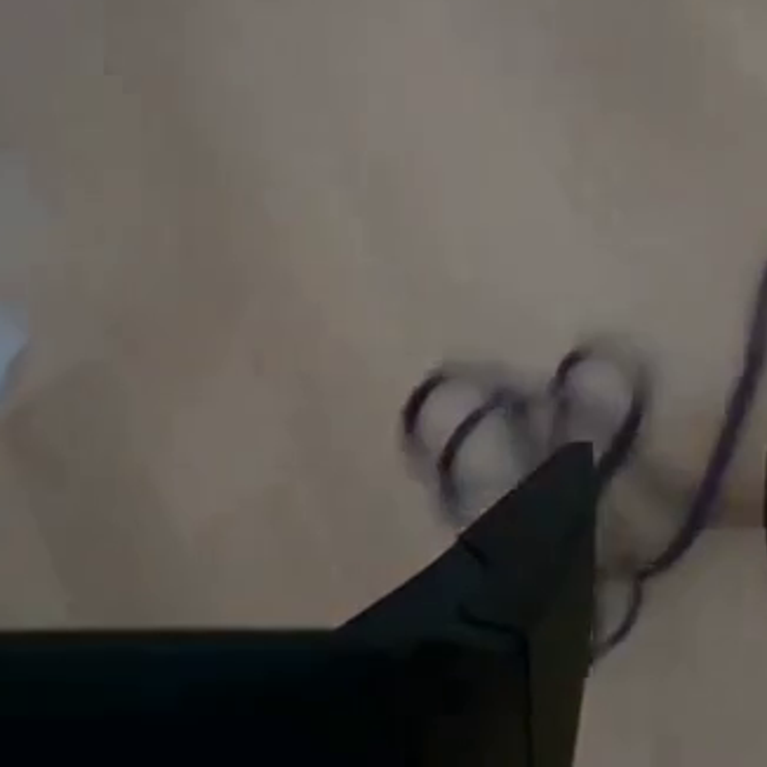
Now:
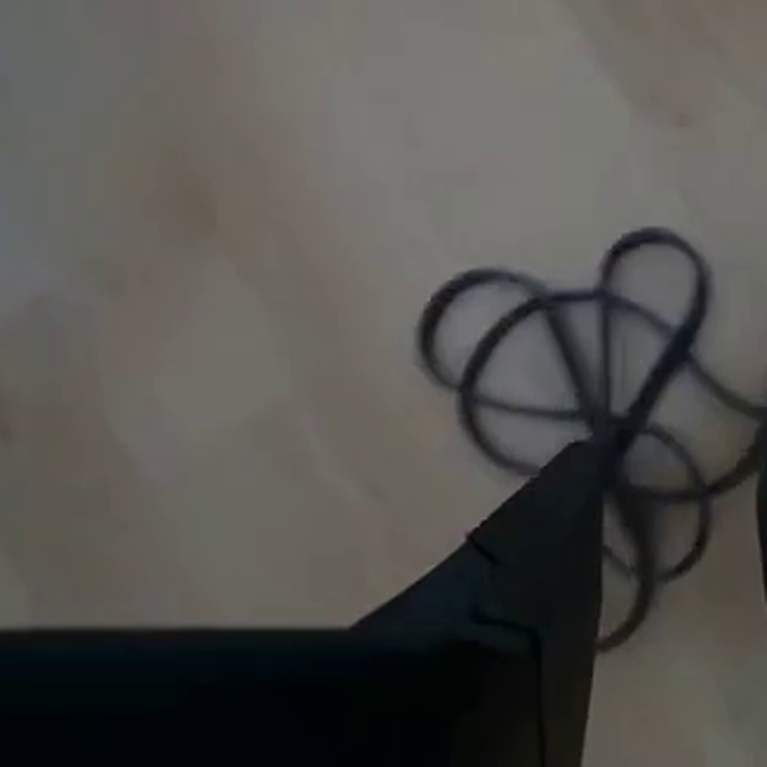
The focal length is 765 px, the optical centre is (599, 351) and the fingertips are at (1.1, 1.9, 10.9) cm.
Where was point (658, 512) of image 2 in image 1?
[602, 587]
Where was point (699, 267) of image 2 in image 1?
[636, 379]
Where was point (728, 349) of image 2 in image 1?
[662, 449]
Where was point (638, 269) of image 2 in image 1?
[586, 378]
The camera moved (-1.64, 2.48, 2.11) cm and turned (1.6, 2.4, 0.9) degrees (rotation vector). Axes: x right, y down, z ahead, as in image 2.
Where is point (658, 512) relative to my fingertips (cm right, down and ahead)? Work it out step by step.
Match in image 1: (602, 587)
Lens distortion: small
Without the rotation = (602, 587) rotated by (-1.6, -2.4, -0.9) degrees = (574, 611)
Parallax in y = 611 − 512 = 99 px
Pixels from centre = 611 − 351 = 260 px
Depth = (focal length × move down − pixels from centre × move ahead) / parallax = (765 × 2.48 − 260 × 2.11) / 99 = (1897.2 − 548.6) / 99 = 1348.6 / 99 = 13.6 cm
Right of the camera = (x − centre x) × depth / focal length = (658 − 599) × 13.6 / 765 = 1.0 cm
Down from the camera = (y − centre y) × depth / focal length = (512 − 351) × 13.6 / 765 = 2.9 cm
Offset = (right, down, depth) − fingertips = (1.0, 2.9, 13.6) − (1.1, 1.9, 10.9) = (-0.1, 1.0, 2.7) cm
If I closed now, would that point be between the fingertips? no
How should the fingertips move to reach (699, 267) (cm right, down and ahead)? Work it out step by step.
Match in image 1: (636, 379)
Lens distortion: small
Without the rotation = (636, 379) rotated by (-1.6, -2.4, -0.9) degrees = (605, 400)
Parallax in y = 400 − 267 = 133 px
Pixels from centre = 400 − 351 = 49 px
Depth = (focal length × move down − pixels from centre × move ahead) / parallax = (765 × 2.48 − 49 × 2.11) / 133 = (1897.2 − 103.39) / 133 = 1793.81 / 133 = 13.5 cm
Right of the camera = (x − centre x) × depth / focal length = (699 − 599) × 13.5 / 765 = 1.8 cm
Down from the camera = (y − centre y) × depth / focal length = (267 − 351) × 13.5 / 765 = -1.5 cm
Offset = (right, down, depth) − fingertips = (1.8, -1.5, 13.5) − (1.1, 1.9, 10.9) = (0.7, -3.4, 2.6) cm
If I closed now, would that point be between the fingertips? no
